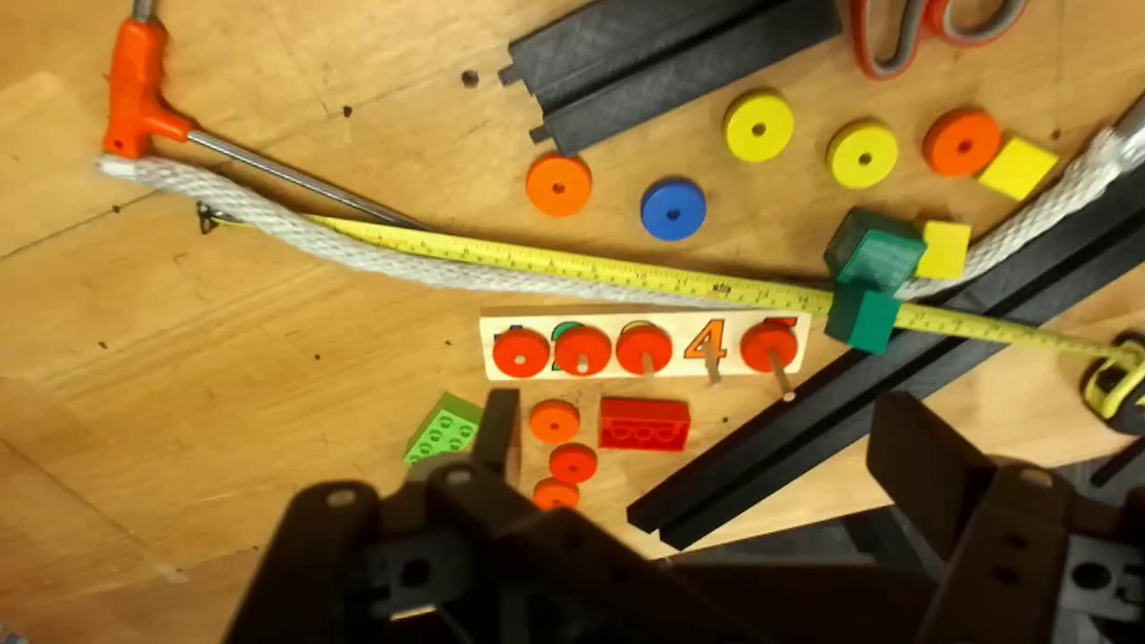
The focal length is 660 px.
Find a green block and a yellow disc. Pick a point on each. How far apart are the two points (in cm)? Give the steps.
Green block: at (877, 247), depth ≈ 37.5 cm
Yellow disc: at (864, 146), depth ≈ 36.1 cm
Difference in the image plane ≈ 5.6 cm
Depth difference = 37.5 − 36.1 = 1.4 cm
Total distance = √(difference in the image plane² + depth difference²) = √(5.6² + 1.4²) = 5.8 cm
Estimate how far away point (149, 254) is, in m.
0.410
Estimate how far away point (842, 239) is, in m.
0.395
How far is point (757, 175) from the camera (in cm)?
38.0
